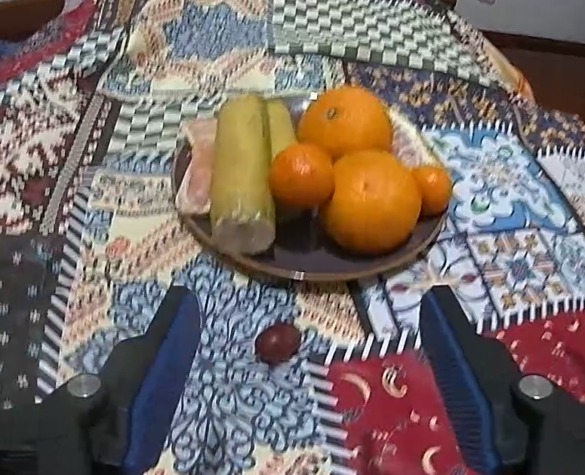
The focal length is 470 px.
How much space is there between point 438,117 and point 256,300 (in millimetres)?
257

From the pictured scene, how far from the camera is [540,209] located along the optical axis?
33.6 centimetres

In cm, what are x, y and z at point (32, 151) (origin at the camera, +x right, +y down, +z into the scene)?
(-19.0, -5.7, 29.7)

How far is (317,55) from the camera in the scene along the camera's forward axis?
44.1 centimetres

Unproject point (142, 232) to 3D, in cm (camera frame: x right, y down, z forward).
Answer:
(-9.5, -0.2, 28.4)

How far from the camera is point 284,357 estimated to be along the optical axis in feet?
0.769

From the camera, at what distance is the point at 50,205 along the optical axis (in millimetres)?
276

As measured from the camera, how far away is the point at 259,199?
249 millimetres

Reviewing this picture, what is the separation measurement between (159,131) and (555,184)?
35.0 cm

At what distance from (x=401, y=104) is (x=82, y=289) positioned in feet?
1.022

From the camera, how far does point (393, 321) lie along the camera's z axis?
0.258 meters

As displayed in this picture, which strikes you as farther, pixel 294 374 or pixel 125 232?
pixel 125 232

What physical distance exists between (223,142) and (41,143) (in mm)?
150

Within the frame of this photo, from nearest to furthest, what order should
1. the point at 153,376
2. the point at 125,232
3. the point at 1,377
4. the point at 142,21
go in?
the point at 153,376
the point at 1,377
the point at 125,232
the point at 142,21

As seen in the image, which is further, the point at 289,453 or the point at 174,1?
the point at 174,1

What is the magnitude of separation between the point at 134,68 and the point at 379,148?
27.6 centimetres

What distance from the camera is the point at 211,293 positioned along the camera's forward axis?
263 millimetres

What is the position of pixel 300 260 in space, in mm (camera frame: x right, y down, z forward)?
(5, 14, 277)

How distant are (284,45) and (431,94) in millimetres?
156

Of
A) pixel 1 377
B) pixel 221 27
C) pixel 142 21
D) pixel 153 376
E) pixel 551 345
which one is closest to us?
pixel 153 376

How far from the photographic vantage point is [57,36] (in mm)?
515

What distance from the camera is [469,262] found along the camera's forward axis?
0.945ft
